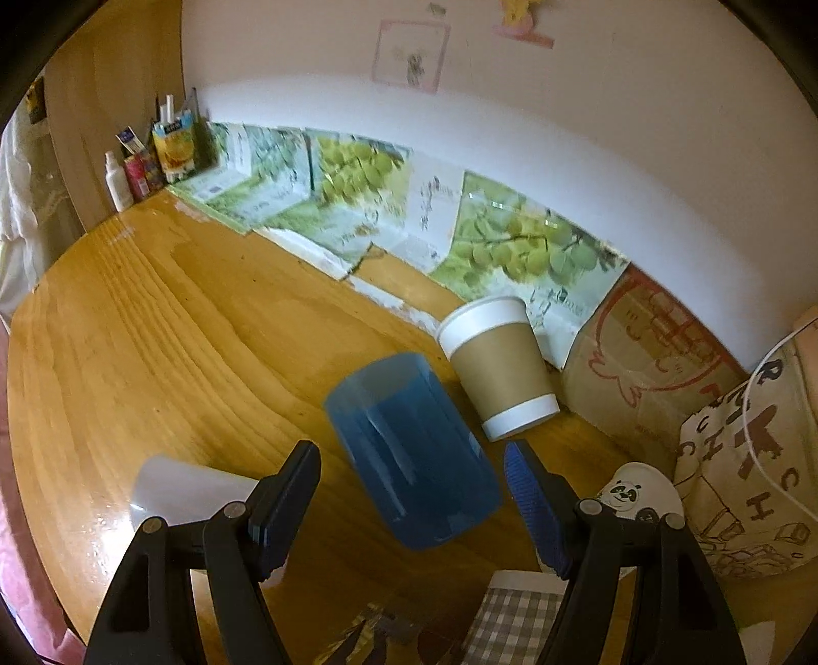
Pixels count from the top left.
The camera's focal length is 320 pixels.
The actual distance between the translucent blue cup at <424, 469> and the brown paper cup at <486, 338> is close to 9.1 cm.
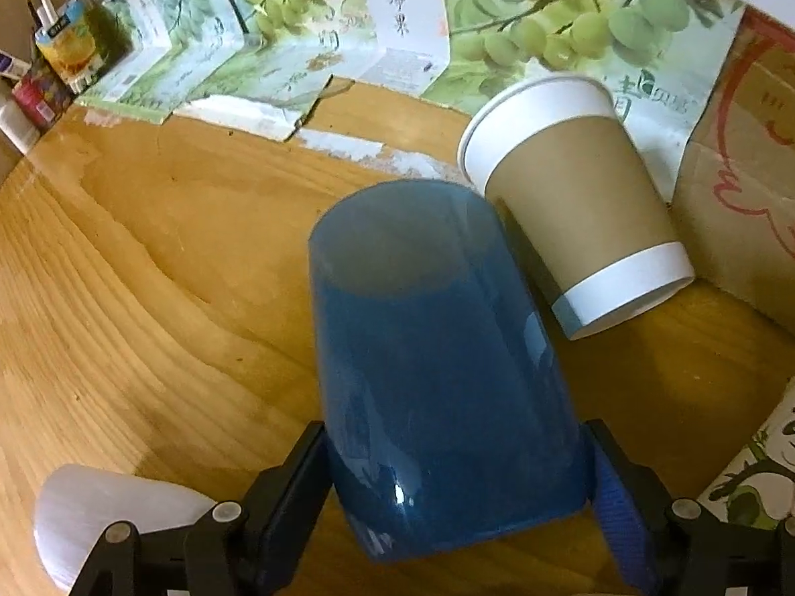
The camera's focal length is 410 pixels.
The actual distance between the brown paper cup at <550, 151> and the translucent blue cup at <457, 442> is close to 9.2 cm.
